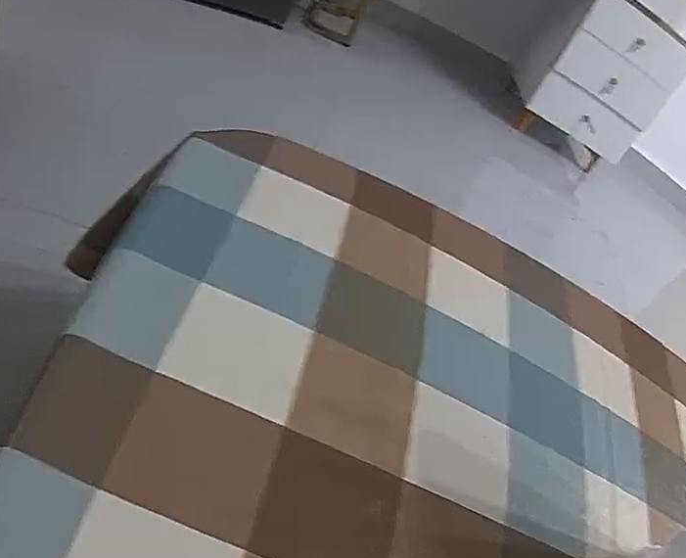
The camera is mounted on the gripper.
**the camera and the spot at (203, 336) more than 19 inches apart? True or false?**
false

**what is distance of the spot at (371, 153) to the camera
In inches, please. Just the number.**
48.9

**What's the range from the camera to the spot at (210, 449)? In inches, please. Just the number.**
9.5

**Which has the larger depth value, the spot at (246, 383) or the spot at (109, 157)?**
spot at (109, 157)

